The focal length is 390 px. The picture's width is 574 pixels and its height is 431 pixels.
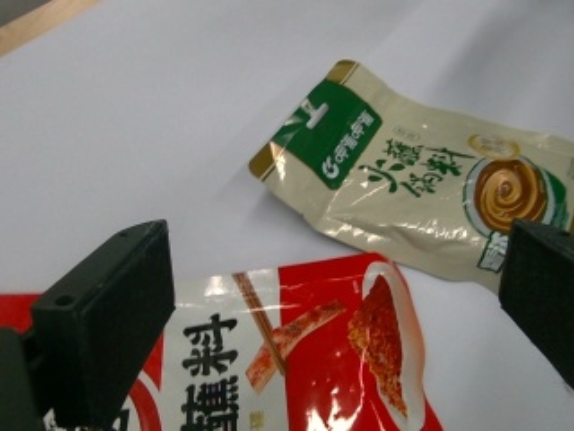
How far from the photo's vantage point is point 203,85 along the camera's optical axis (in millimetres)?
294

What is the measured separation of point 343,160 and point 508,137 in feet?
0.34

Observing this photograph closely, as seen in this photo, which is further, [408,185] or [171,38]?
[171,38]

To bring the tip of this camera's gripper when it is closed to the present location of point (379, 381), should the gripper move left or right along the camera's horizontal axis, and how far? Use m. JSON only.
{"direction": "right", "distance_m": 0.026}

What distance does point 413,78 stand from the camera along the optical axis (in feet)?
0.93

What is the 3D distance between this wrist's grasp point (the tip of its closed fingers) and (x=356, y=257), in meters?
0.08

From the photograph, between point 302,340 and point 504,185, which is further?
point 504,185

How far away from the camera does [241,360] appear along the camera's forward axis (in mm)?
169

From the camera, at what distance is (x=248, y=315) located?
18.1 cm

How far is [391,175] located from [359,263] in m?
0.07

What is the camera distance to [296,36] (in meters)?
0.32

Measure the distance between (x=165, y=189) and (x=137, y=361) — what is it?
17.4 cm

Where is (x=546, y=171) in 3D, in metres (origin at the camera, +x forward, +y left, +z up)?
(0.214, -0.146, 0.025)

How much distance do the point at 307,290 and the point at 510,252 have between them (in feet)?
0.35

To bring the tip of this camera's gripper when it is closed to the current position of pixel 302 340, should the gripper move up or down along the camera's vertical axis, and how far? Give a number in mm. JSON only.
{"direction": "down", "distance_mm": 47}

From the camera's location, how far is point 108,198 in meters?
0.24

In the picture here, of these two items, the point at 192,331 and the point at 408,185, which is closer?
the point at 192,331

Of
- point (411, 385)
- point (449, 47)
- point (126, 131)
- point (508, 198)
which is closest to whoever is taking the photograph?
point (411, 385)

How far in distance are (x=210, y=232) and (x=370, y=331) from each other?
104 millimetres

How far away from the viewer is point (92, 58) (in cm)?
32.1

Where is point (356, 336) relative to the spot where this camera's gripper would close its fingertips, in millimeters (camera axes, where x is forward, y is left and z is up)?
(53, -18, -44)

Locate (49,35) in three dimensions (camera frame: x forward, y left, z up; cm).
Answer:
(34.5, 21.0, 15.9)

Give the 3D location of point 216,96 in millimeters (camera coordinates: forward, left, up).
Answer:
(286, 52, 87)

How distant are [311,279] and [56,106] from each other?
0.24 m

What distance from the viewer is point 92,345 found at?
6.4 centimetres

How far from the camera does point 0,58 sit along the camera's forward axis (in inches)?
13.00

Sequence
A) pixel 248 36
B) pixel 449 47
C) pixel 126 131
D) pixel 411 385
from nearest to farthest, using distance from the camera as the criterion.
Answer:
1. pixel 411 385
2. pixel 126 131
3. pixel 449 47
4. pixel 248 36
